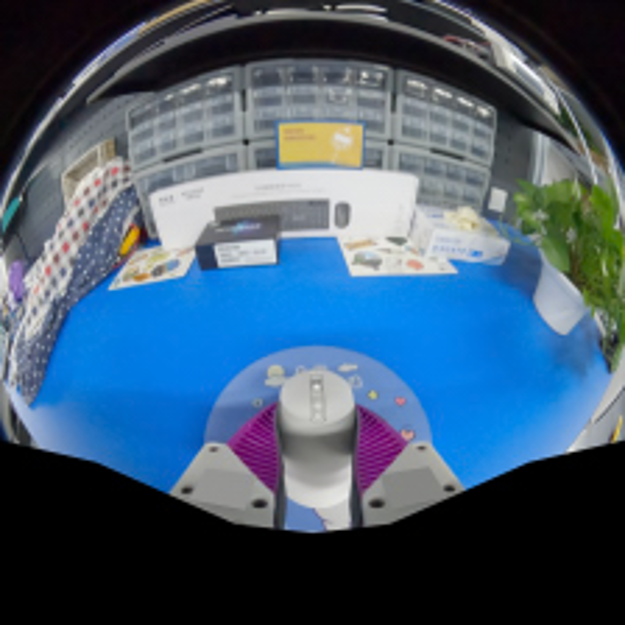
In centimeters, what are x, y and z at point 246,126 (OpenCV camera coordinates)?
(-12.6, -35.1, 35.0)

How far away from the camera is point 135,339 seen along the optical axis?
28.4 centimetres

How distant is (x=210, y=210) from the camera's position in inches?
16.10

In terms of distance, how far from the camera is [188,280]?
1.235 ft

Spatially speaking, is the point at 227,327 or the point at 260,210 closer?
the point at 227,327

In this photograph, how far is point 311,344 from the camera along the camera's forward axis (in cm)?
28.2

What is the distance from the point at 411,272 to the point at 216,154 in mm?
434

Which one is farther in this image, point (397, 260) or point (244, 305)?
point (397, 260)

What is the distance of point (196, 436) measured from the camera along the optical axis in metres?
0.197

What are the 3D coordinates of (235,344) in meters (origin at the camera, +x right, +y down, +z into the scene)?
(-0.093, 0.039, 0.282)

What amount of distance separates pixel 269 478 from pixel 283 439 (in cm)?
5.0

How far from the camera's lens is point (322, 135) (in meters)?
0.327

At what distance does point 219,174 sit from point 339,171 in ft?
0.792

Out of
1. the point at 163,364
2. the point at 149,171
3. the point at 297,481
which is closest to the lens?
the point at 297,481

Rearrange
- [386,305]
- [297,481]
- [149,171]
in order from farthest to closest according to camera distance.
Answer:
[149,171] → [386,305] → [297,481]

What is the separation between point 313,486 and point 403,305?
0.264 m

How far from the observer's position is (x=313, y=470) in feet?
0.411

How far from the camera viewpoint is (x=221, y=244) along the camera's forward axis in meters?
0.363

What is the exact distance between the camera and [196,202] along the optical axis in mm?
393

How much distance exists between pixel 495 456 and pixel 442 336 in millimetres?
174

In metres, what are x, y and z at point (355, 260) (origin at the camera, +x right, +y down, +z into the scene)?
(0.072, -0.086, 0.404)

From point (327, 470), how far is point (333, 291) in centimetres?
25.7

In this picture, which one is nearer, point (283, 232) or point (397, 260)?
point (397, 260)
